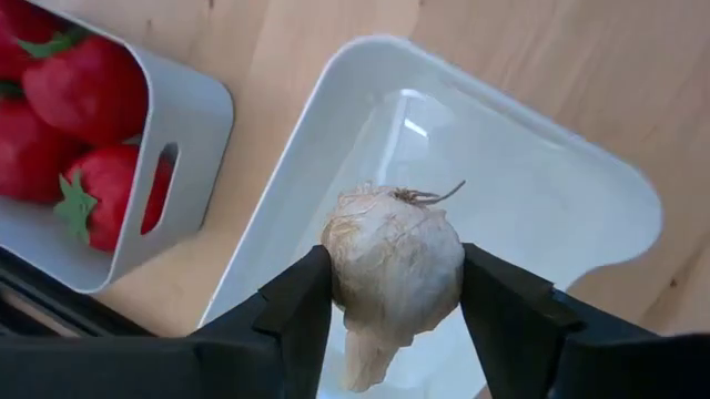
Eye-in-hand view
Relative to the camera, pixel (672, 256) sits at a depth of 7.7 inches.
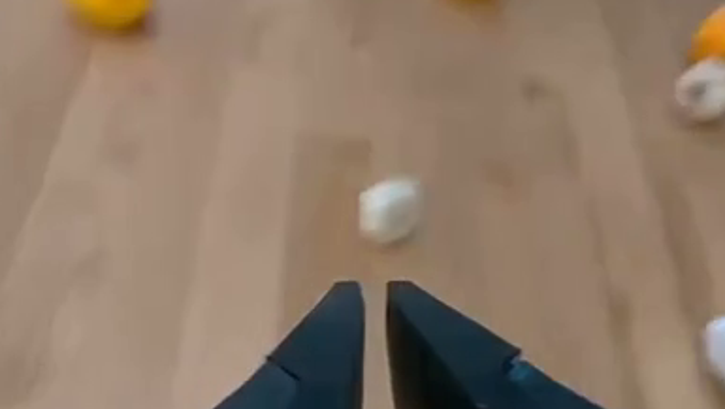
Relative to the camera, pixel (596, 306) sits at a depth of 14.0 inches.
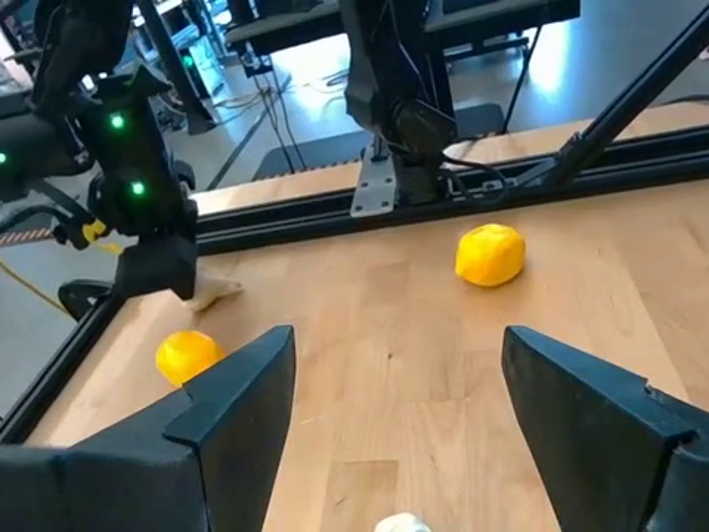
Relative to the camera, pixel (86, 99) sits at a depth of 14.1 inches.
